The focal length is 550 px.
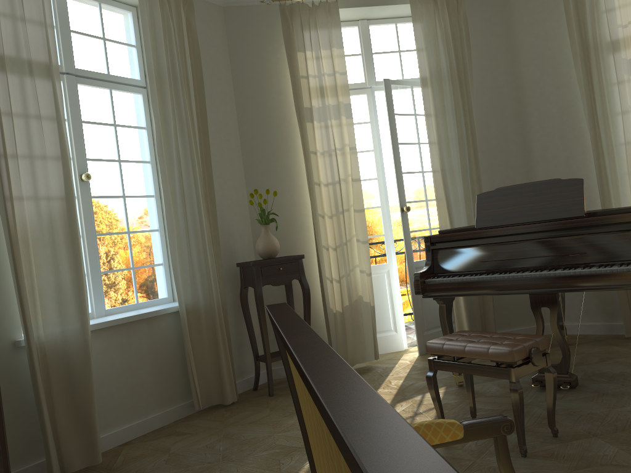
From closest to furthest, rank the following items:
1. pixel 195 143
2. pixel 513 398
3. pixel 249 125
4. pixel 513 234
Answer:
pixel 513 398 < pixel 513 234 < pixel 195 143 < pixel 249 125

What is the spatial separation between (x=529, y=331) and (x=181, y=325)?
3366 mm

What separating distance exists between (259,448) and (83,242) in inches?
78.2

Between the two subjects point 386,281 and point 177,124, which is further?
point 386,281

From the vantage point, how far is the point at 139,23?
4661mm

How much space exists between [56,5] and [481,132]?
153 inches

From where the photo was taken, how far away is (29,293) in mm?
3259

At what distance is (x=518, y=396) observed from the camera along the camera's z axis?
2.74 metres

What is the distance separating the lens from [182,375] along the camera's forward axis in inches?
168

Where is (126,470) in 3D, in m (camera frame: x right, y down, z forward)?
(-1.14, 1.41, 3.29)

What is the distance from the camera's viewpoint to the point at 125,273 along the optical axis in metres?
4.33

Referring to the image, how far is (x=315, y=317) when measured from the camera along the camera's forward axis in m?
5.13

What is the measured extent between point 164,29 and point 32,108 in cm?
135

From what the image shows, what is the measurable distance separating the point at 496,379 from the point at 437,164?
203 cm

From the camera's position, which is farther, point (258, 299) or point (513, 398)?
point (258, 299)

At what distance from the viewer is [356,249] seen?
202 inches

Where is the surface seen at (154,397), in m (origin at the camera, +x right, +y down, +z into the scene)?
(-1.19, 1.20, 4.05)

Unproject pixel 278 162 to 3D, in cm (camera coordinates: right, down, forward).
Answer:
(-35, -70, 512)

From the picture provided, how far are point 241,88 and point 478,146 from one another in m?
2.37

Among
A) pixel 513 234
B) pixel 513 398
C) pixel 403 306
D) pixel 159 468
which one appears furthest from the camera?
pixel 403 306

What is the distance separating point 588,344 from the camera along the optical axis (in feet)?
15.9

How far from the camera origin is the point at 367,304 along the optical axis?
505 cm

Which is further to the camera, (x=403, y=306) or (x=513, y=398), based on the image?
(x=403, y=306)
